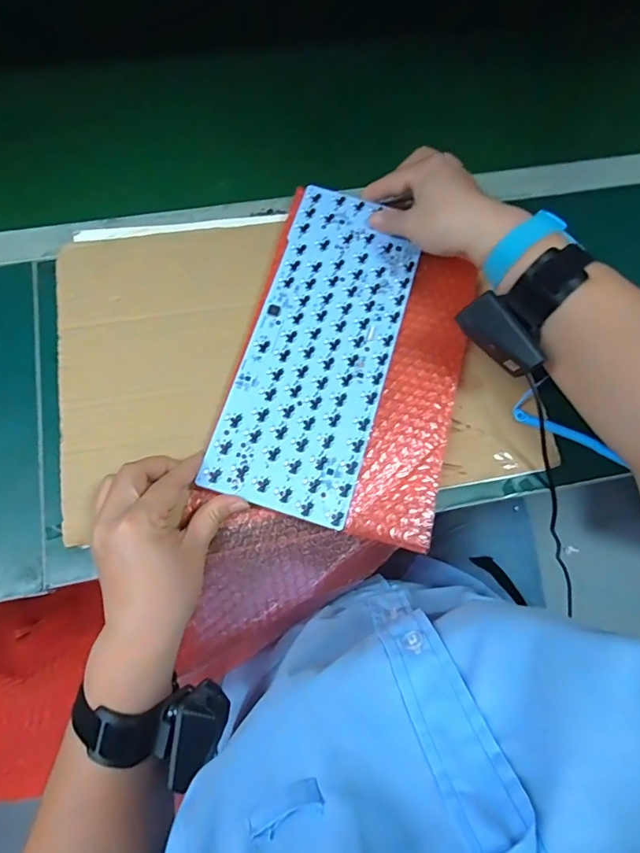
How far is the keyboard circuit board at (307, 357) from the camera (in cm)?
41.3
